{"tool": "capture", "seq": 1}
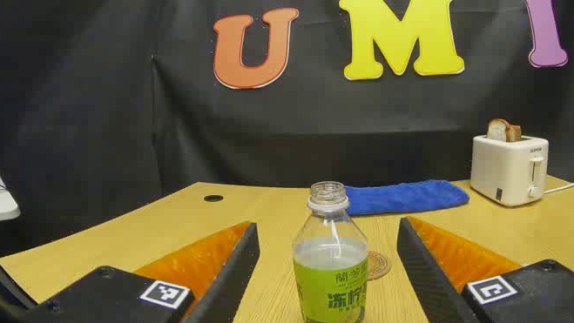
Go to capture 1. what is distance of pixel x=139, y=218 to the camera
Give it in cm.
Somewhere near 54.9cm.
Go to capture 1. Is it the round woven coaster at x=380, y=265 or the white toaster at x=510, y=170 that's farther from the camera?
The white toaster is further.
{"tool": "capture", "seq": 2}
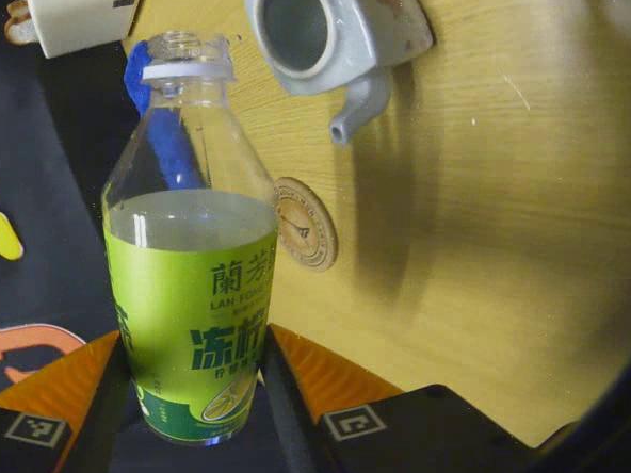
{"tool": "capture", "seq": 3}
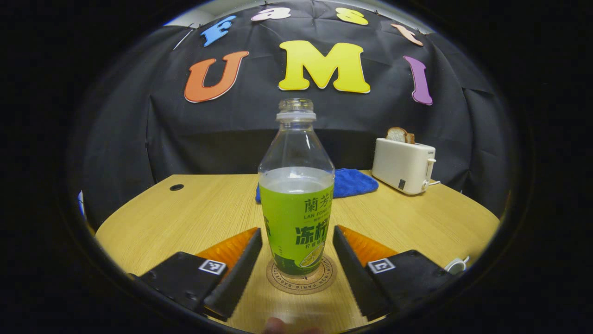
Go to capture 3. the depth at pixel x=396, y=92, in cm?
Pixel x=396, y=92 sits about 40.9cm away.
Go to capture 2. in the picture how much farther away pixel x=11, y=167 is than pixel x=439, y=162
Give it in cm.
Estimated 18.1cm.
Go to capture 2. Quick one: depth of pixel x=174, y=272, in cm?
Roughly 8.9cm.
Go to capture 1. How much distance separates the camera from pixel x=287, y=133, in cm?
The camera is 72.7cm from pixel x=287, y=133.
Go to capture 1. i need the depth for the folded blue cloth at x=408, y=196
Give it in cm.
55.5cm from the camera.
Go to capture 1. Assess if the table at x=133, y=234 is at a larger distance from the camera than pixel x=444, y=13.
No
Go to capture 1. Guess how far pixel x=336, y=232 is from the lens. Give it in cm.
17.9cm.
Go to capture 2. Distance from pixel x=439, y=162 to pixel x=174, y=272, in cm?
Somewhere around 15.7cm.
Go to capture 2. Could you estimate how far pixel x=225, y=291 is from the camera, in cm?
9.8cm from the camera.
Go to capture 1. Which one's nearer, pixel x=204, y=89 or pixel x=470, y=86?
I'd say pixel x=470, y=86.
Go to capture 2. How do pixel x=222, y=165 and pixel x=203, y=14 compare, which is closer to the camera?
It looks like pixel x=222, y=165 is nearer.
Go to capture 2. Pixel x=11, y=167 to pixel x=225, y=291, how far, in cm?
Approximately 53.2cm.
